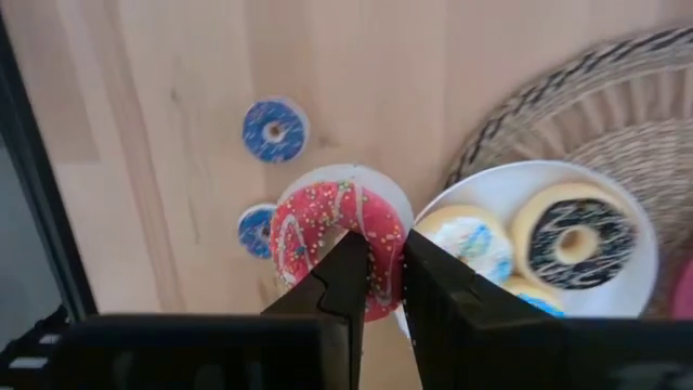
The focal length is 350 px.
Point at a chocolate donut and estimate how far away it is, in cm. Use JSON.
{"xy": [574, 229], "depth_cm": 24.4}
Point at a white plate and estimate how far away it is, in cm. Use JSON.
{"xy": [501, 187], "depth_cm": 25.1}
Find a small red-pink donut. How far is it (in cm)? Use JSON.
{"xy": [326, 205], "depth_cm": 9.7}
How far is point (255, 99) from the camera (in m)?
0.266
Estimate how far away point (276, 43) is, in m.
0.254
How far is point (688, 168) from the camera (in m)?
0.259
